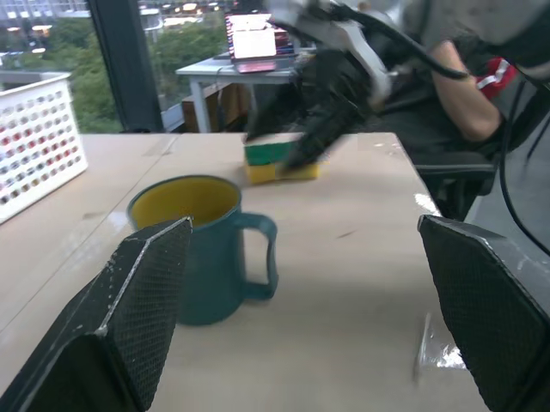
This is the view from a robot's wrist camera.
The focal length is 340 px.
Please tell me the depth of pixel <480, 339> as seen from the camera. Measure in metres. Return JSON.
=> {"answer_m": 0.070}
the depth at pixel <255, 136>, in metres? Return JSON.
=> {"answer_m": 0.317}
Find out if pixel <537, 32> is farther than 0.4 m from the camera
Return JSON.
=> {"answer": false}
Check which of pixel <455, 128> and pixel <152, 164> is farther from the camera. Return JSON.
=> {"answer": "pixel <455, 128>"}
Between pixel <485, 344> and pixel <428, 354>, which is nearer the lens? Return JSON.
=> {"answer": "pixel <485, 344>"}
